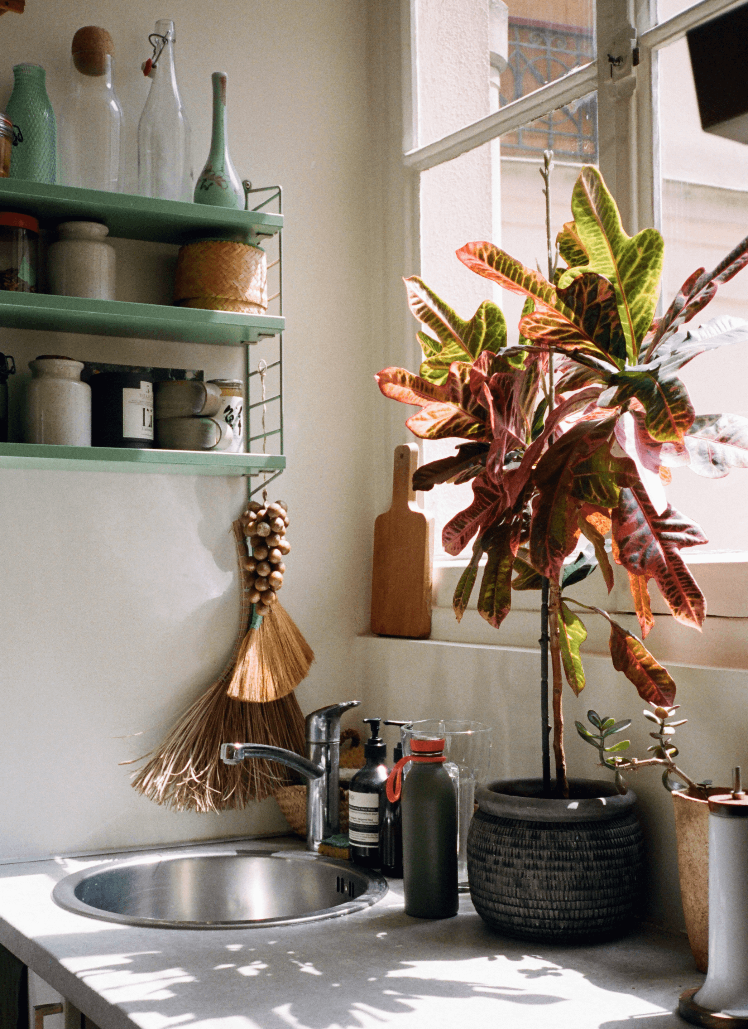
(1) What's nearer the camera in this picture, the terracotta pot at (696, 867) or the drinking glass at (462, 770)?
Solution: The terracotta pot.
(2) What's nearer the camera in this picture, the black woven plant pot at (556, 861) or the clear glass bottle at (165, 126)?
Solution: The black woven plant pot.
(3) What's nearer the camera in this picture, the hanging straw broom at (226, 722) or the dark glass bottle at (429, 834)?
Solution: The dark glass bottle.
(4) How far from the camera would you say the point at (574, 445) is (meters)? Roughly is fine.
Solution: 2.02m.
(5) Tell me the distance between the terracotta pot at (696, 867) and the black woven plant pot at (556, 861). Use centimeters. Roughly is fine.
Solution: 18cm.
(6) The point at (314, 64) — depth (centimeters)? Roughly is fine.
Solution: 295cm.
